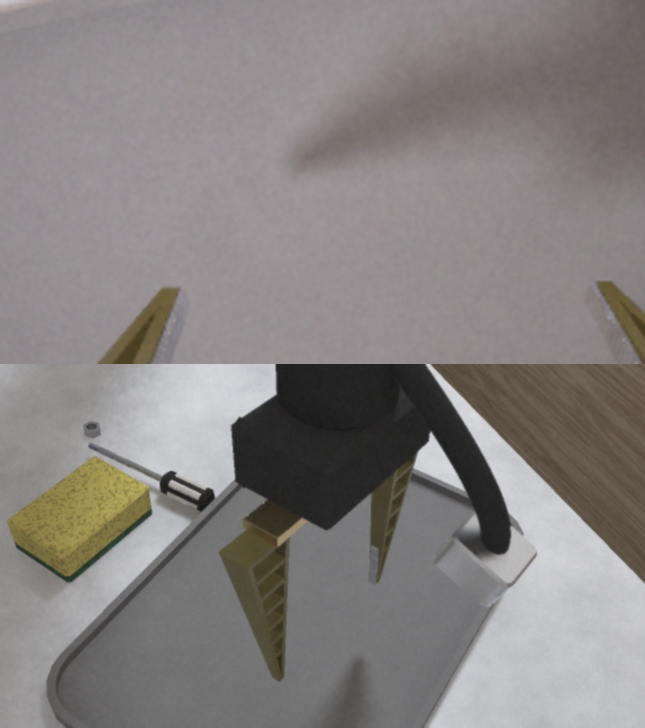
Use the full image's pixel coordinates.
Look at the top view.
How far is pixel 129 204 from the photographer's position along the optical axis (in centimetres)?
16.2

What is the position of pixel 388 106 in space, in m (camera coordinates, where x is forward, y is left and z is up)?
(0.151, -0.018, 0.021)

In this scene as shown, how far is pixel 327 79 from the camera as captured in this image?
0.148 metres

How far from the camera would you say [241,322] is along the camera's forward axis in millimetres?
179

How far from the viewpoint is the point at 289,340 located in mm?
182

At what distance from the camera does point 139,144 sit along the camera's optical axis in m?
0.155

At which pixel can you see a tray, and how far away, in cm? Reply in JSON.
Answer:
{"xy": [304, 209], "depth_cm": 16.3}

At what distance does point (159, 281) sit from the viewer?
0.567 ft

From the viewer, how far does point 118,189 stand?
16.0 cm

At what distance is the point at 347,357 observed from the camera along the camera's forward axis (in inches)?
7.28
